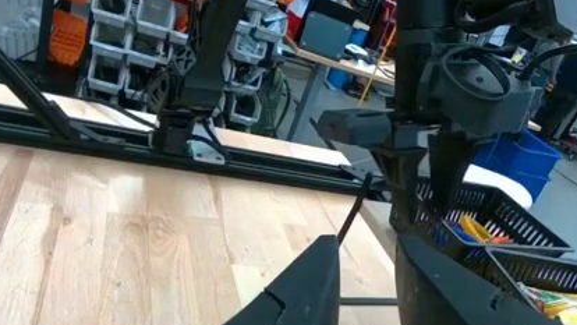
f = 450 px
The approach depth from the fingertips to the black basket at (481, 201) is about 379 mm.
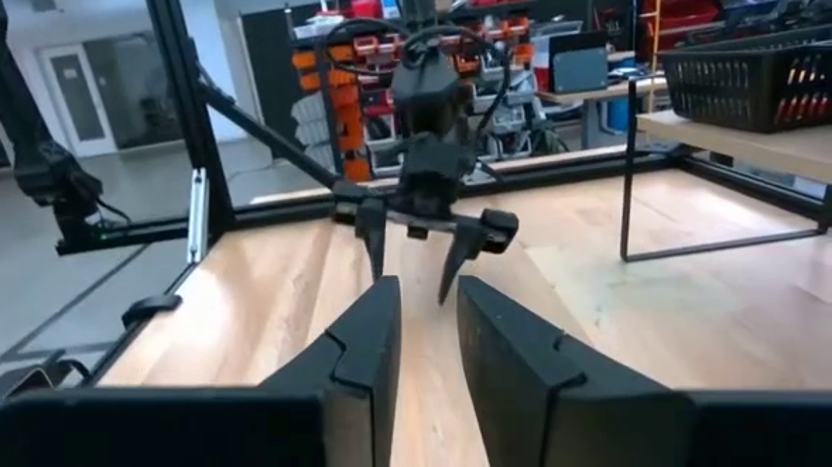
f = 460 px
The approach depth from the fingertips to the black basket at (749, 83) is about 205 mm.
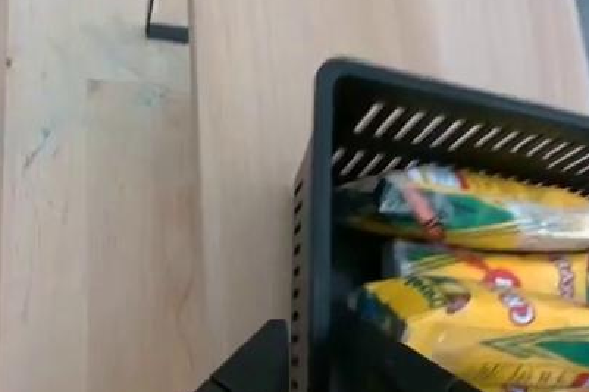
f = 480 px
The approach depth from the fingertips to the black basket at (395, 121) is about 49 mm.
